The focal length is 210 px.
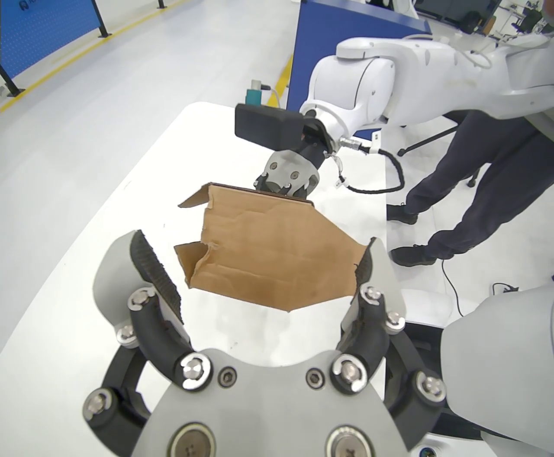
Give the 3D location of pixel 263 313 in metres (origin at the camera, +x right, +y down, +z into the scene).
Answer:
(-0.010, 0.134, 0.347)

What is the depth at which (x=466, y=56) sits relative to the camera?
10.11 inches

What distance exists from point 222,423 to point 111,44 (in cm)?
378.9

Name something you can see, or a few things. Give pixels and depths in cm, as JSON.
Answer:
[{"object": "carton", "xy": [268, 251], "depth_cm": 14.7}, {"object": "blue cabinet", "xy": [323, 33], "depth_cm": 98.3}]

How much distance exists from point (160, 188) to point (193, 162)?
104 millimetres

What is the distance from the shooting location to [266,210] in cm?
14.4

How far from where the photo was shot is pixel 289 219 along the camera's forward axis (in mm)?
144

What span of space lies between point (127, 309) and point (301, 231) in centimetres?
10.6

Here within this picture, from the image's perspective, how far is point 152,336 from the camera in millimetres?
70

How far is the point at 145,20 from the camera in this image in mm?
2762

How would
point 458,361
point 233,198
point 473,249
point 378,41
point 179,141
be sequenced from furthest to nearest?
point 473,249 > point 179,141 > point 458,361 > point 378,41 > point 233,198

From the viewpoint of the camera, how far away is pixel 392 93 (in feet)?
0.91

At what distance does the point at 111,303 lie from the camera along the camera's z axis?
0.08 meters

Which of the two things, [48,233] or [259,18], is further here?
[259,18]

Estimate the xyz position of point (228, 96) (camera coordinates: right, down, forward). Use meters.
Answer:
(-0.378, -1.269, 1.881)

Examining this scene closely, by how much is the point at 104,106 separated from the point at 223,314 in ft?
7.47

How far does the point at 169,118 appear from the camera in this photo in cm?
166.0

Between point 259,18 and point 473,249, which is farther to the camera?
point 259,18
